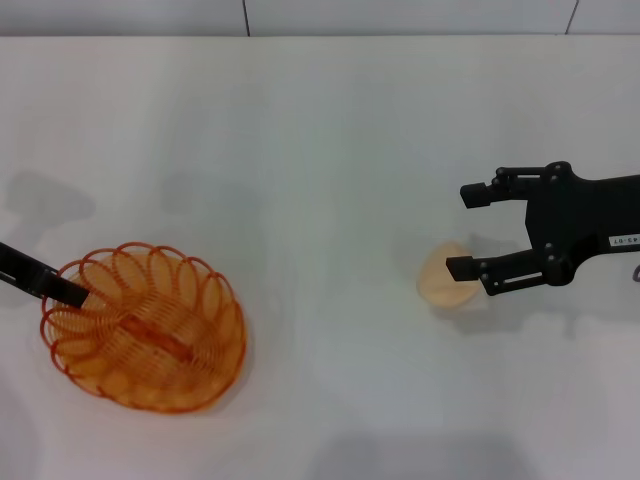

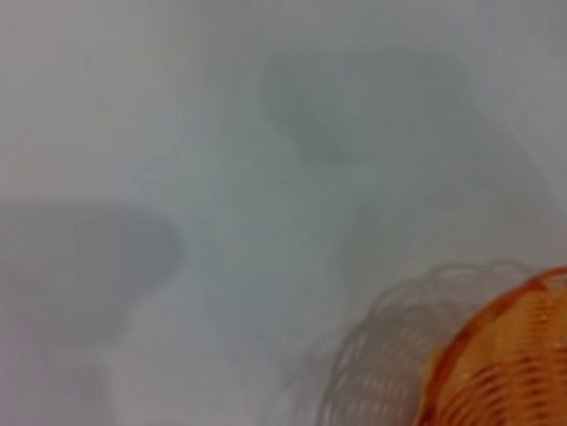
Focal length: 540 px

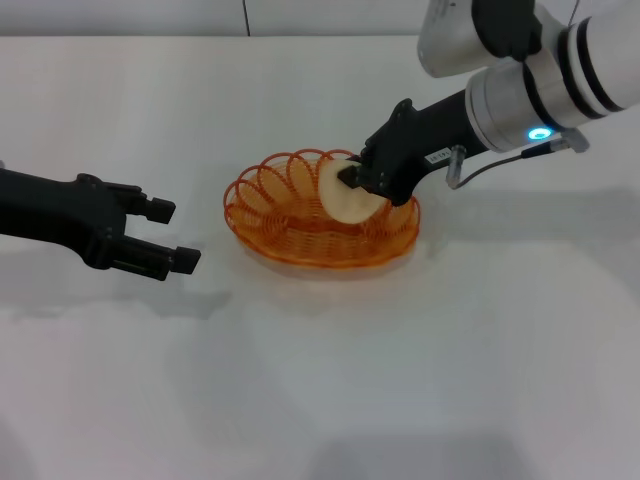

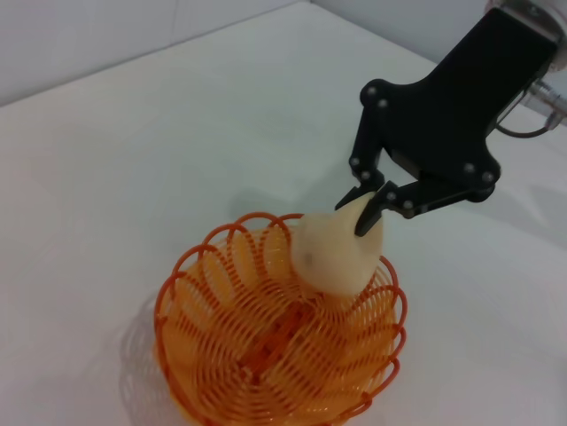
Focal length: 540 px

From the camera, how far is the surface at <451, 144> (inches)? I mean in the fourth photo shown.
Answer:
About 10.3 in.
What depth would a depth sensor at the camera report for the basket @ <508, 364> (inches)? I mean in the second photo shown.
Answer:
8.5 in from the camera.
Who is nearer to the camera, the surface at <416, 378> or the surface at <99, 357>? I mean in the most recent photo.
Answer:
The surface at <99, 357> is closer.
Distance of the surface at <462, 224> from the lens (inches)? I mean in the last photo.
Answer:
Its depth is about 21.1 in.
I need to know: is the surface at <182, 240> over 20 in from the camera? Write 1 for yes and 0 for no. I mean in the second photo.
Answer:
0
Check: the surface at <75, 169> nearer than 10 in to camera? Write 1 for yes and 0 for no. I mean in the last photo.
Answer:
0
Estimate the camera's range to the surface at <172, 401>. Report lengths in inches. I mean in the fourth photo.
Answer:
Maybe 12.0 in.
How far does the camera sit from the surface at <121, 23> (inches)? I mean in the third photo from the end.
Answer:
9.0 in from the camera.
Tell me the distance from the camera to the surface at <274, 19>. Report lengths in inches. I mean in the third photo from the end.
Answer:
I'd estimate 10.0 in.
